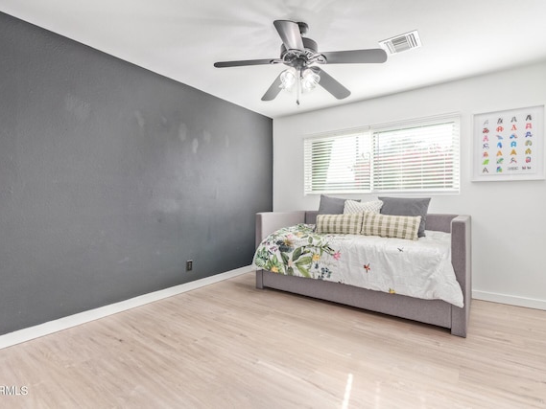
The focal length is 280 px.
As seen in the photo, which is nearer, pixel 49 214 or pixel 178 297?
pixel 49 214

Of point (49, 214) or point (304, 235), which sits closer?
point (49, 214)

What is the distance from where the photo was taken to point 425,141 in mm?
3167

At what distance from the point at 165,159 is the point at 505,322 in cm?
329

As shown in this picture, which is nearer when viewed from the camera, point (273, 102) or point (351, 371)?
point (351, 371)

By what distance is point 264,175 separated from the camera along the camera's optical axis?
13.7 feet

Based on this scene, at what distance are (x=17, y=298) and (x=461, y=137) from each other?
4.05 meters

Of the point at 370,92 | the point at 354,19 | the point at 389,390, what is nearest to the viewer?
the point at 389,390

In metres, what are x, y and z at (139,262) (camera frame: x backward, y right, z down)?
(-2.65, -1.27, 0.56)

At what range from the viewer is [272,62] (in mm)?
2004

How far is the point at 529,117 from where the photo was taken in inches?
103

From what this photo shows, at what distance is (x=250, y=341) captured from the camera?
1.90 metres

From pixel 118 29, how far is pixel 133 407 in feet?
7.93

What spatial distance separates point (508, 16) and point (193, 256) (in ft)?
10.9

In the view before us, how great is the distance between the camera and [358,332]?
6.74 ft

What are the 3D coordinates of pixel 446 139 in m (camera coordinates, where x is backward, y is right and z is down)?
(-3.05, 1.84, -0.69)

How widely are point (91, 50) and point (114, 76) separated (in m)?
0.24

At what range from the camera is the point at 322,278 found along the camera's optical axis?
8.38 ft

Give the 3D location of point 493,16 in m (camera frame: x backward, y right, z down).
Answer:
(-1.92, 1.47, -1.25)

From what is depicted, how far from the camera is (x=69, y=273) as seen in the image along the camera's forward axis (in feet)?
7.15

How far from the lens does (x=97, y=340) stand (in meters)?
1.88

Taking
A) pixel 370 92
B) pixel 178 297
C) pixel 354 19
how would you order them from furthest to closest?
pixel 370 92, pixel 178 297, pixel 354 19

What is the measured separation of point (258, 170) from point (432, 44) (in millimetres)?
2457
